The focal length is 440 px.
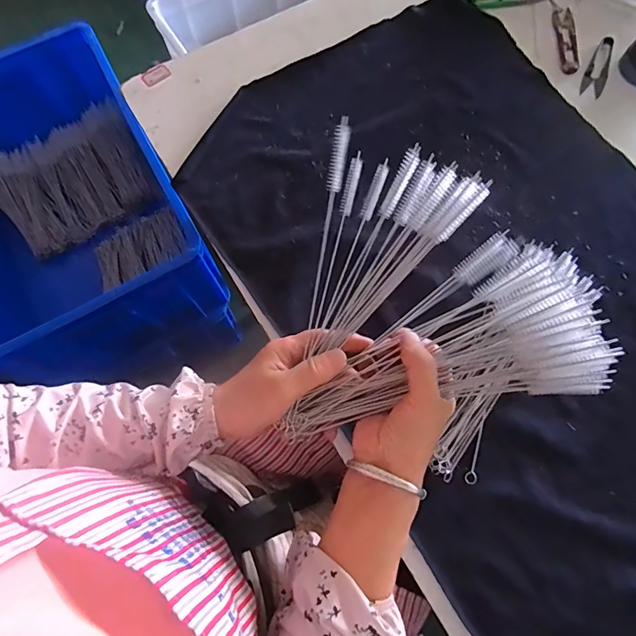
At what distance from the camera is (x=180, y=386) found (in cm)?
35.2

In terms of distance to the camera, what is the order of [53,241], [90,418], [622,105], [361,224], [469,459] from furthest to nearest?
1. [53,241]
2. [622,105]
3. [469,459]
4. [361,224]
5. [90,418]

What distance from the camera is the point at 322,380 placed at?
0.352 m

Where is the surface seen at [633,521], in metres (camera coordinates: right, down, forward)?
(0.286, 0.184, 0.399)

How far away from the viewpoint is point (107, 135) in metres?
1.020

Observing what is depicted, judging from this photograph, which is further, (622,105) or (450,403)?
(622,105)

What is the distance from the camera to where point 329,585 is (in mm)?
304

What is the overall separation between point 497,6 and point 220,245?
51.0 cm

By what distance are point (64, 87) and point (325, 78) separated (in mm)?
699

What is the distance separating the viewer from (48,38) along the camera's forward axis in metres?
0.868

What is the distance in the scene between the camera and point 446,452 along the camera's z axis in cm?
41.3

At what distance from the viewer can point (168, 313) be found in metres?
0.875

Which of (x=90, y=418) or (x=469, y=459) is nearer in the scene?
(x=90, y=418)

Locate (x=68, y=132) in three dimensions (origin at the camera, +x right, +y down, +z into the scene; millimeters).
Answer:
(-571, -424, 1008)

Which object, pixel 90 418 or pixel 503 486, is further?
pixel 503 486

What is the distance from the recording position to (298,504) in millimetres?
452

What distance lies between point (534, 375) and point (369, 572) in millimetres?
190

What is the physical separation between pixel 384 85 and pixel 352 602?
0.560 metres

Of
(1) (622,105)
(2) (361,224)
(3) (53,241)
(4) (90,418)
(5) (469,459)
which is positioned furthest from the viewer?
(3) (53,241)

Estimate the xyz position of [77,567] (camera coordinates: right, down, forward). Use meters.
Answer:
(-0.128, 0.132, 0.234)

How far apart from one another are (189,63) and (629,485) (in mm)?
690

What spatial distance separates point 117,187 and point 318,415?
0.860 metres

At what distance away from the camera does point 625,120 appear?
546 millimetres
